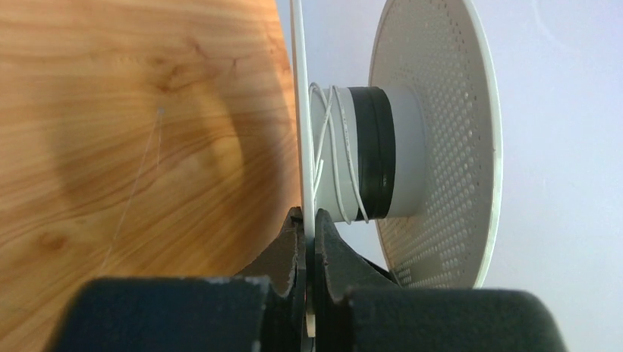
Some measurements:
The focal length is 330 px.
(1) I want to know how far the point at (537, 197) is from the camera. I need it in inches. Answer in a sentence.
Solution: From where the picture was taken, the point at (537, 197) is about 15 inches away.
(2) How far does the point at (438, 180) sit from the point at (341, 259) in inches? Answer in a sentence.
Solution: A straight line from the point at (341, 259) to the point at (438, 180) would be 4 inches long.
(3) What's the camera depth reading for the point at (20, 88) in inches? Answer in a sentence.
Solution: From the look of it, the point at (20, 88) is 5 inches from the camera.
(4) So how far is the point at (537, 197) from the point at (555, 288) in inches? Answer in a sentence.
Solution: The estimated distance from the point at (555, 288) to the point at (537, 197) is 5 inches.
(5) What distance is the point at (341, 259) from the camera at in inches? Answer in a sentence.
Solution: From the lens, the point at (341, 259) is about 4 inches away.
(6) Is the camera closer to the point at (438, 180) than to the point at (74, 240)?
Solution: No.
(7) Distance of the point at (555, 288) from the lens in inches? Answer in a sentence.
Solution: The point at (555, 288) has a depth from the camera of 16 inches.
